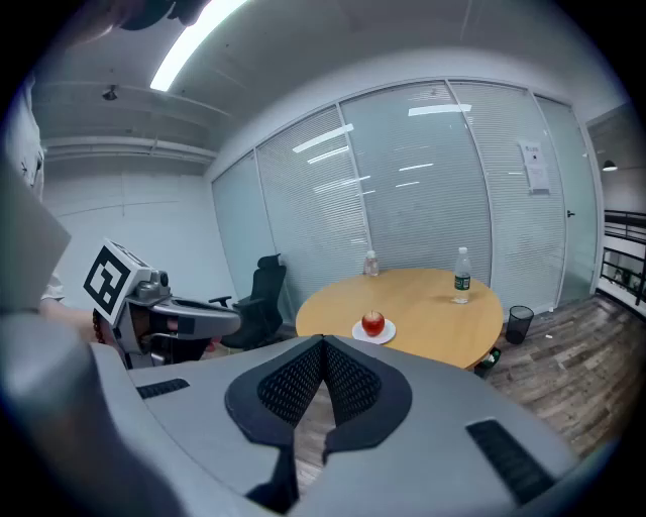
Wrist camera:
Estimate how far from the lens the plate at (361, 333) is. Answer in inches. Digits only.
18.9
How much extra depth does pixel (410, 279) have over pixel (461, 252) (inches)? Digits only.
15.7
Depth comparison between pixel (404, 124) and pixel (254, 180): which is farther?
pixel (254, 180)
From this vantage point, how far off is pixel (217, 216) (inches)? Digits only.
80.6
